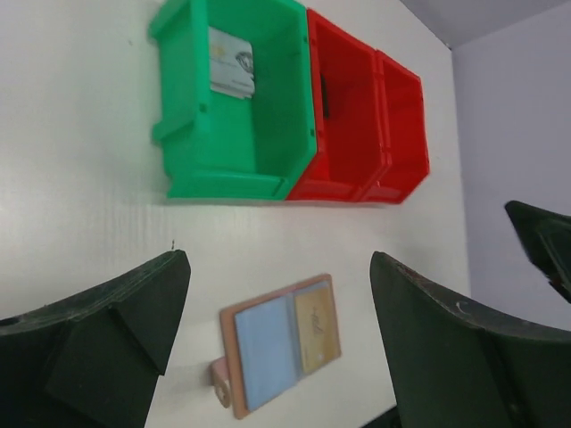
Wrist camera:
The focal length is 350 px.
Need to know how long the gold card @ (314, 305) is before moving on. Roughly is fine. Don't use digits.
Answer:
nine centimetres
